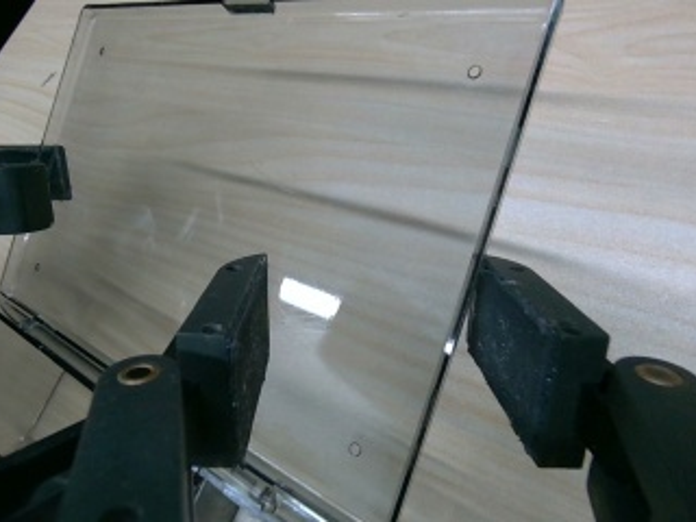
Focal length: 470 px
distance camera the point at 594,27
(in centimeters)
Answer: The camera is separated from the point at 594,27 by 17.7 centimeters.
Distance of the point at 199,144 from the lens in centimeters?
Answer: In camera coordinates, the point at 199,144 has a depth of 24.3 centimeters.
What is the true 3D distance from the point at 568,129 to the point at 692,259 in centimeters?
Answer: The 3D distance between the point at 568,129 and the point at 692,259 comes to 5.8 centimeters.
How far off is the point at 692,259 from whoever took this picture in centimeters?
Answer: The estimated depth of the point at 692,259 from the camera is 13.6 centimeters.
